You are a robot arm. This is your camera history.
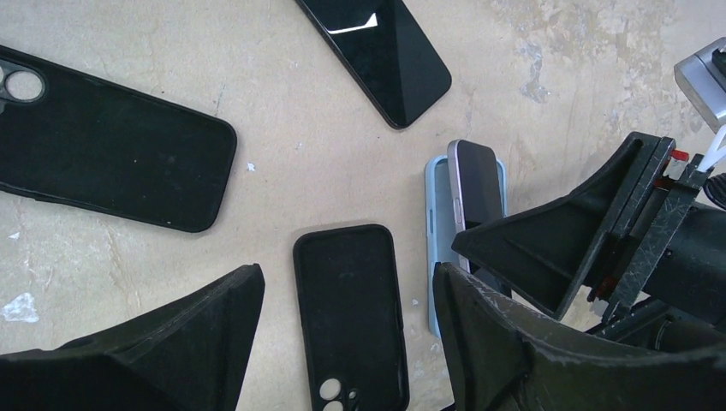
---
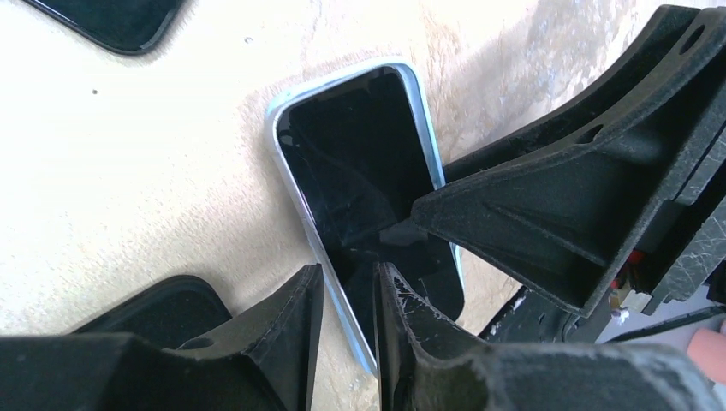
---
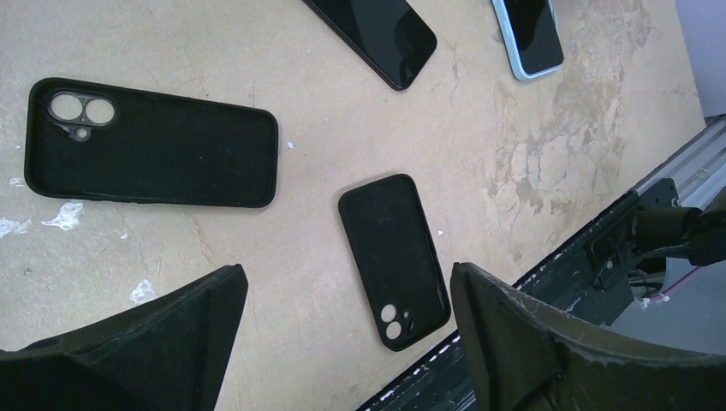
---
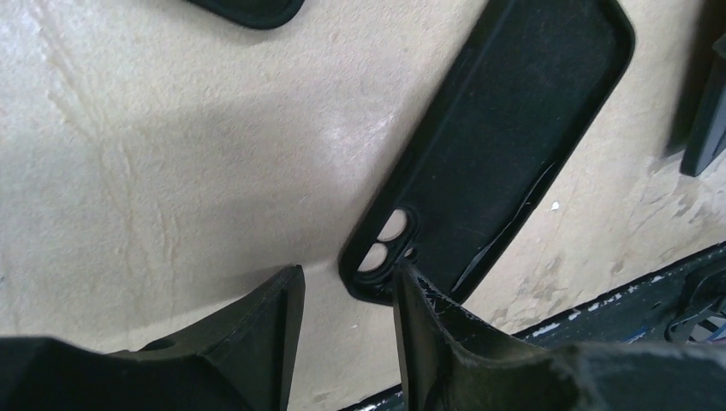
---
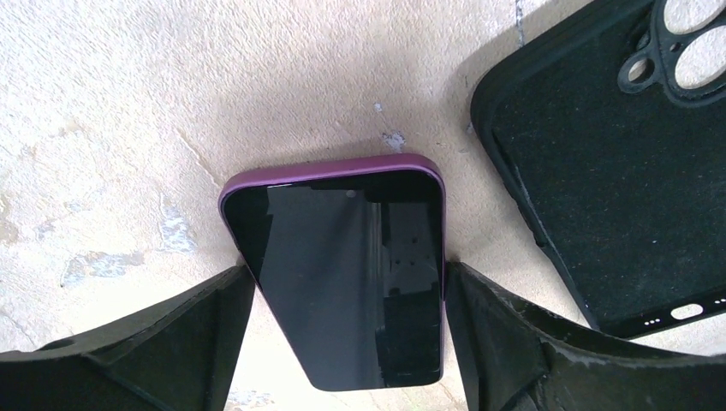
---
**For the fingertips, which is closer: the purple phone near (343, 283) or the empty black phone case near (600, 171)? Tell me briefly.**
The purple phone, it's closer.

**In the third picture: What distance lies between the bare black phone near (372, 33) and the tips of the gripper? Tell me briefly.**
roughly 25.0 centimeters

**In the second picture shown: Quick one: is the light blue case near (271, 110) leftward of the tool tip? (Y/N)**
Y

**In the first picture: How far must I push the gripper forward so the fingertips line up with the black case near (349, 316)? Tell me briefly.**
Approximately 4.4 centimeters.

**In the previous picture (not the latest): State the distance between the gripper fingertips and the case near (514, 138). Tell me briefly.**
The gap is 9.1 centimeters.

